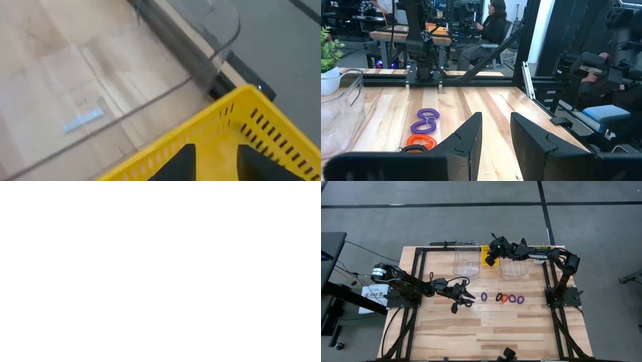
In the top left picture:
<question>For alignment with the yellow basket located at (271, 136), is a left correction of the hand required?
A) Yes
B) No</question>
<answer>B) No</answer>
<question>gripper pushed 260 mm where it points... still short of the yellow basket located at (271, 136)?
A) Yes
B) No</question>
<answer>B) No</answer>
